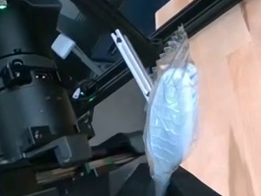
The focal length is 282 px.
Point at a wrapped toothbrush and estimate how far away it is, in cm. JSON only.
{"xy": [172, 117], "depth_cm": 9.0}
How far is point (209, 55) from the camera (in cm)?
46.8
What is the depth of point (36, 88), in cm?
17.1
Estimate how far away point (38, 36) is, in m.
0.194
